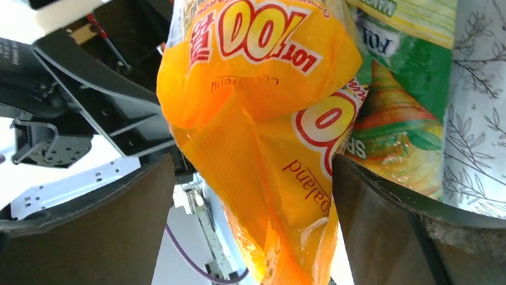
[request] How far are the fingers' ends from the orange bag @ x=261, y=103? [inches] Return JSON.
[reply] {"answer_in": 1.6}
